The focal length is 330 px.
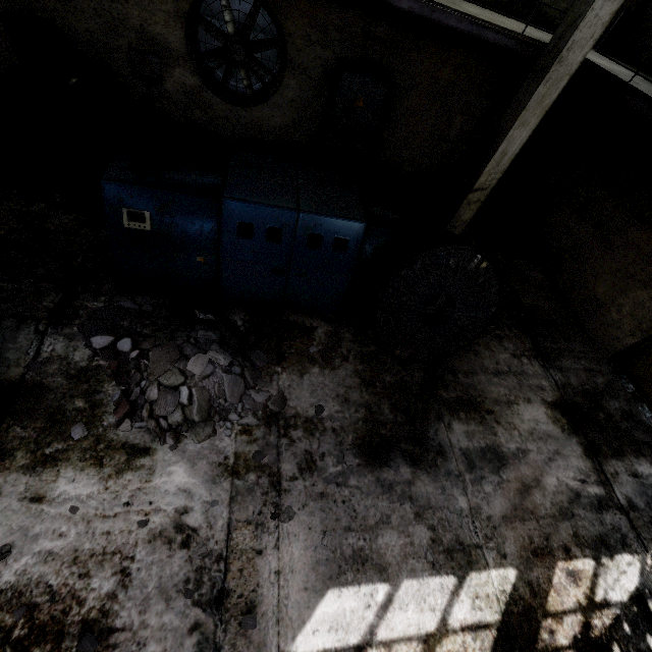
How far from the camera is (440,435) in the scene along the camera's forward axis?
5.22m

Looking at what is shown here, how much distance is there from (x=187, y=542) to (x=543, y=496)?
511 cm

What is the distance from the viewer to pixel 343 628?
354 cm

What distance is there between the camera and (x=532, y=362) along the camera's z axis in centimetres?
677

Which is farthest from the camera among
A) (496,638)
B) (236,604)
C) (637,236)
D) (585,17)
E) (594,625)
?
(637,236)

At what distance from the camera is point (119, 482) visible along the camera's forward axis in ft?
12.5

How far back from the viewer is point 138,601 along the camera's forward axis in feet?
10.7

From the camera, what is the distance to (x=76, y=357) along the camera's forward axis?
452 centimetres

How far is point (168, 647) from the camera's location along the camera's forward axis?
313 centimetres

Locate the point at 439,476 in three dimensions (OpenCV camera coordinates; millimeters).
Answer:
(1680, 2222, 4820)

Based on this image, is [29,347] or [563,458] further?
[563,458]

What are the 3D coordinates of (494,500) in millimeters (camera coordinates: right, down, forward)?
(2489, 2579, 4812)

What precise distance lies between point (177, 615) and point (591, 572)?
17.6ft

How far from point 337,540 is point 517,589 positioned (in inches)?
96.0

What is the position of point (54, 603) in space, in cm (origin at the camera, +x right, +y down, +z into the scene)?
(-259, 265, 312)

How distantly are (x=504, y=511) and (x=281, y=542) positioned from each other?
3258 millimetres

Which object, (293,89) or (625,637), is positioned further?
(293,89)

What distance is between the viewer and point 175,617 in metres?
3.26

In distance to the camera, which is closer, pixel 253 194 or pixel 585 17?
pixel 253 194

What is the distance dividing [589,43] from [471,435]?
667cm

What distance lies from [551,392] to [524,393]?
691mm

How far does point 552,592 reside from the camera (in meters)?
4.27

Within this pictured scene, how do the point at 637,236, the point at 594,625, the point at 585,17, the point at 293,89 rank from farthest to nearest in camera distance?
the point at 293,89 → the point at 637,236 → the point at 585,17 → the point at 594,625
